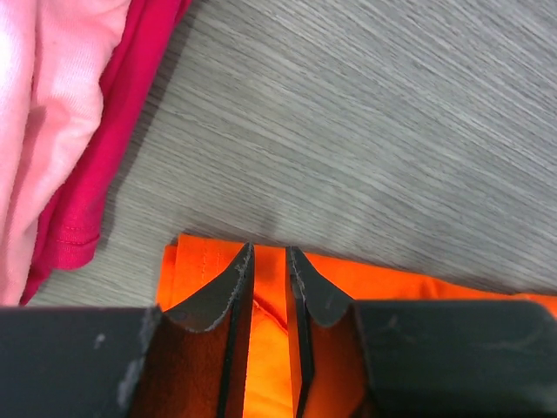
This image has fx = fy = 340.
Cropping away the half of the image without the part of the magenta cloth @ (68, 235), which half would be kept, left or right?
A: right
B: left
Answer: B
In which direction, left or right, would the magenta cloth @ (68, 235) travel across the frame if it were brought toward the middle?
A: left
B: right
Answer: B
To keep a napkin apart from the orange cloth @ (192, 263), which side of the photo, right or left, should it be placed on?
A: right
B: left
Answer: A
